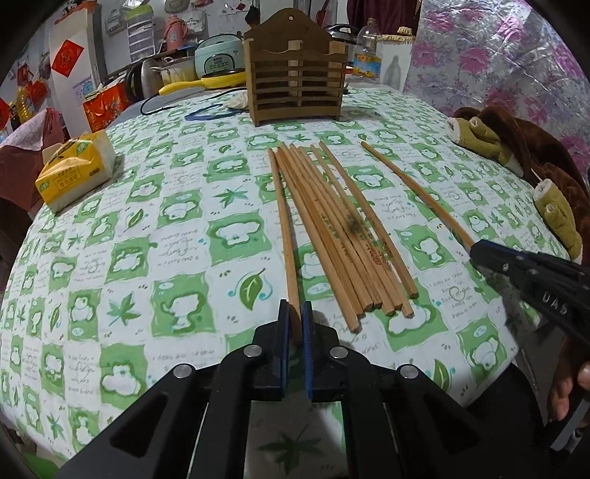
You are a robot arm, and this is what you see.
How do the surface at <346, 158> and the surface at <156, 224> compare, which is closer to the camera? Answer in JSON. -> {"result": "surface at <156, 224>"}
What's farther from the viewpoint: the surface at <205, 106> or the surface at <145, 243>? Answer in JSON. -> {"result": "surface at <205, 106>"}
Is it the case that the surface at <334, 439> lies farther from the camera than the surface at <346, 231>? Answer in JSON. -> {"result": false}
